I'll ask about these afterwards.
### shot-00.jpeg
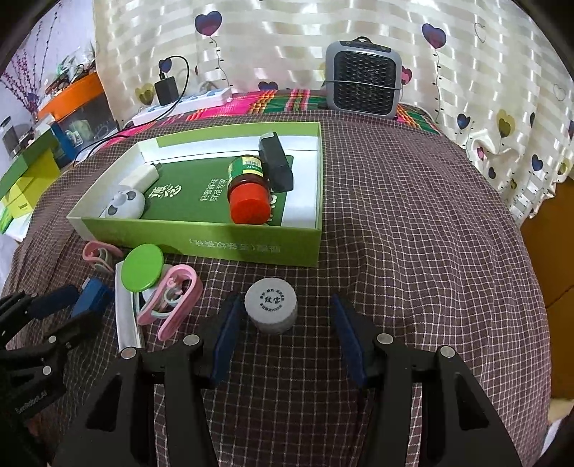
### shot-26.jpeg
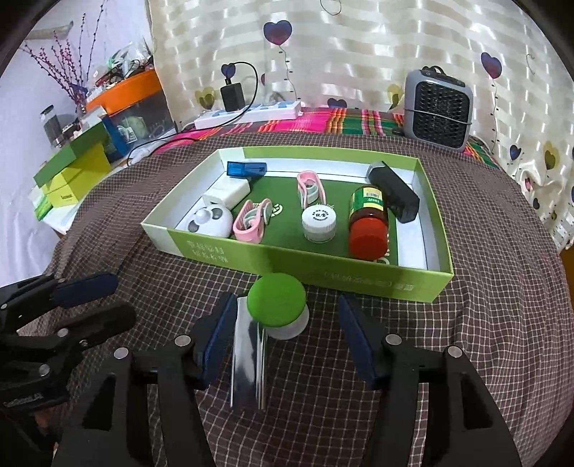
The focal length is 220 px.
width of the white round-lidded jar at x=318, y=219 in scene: 0.027 m.
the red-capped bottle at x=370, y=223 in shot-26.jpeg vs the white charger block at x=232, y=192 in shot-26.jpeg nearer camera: The red-capped bottle.
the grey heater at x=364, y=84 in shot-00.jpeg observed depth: 0.247 m.
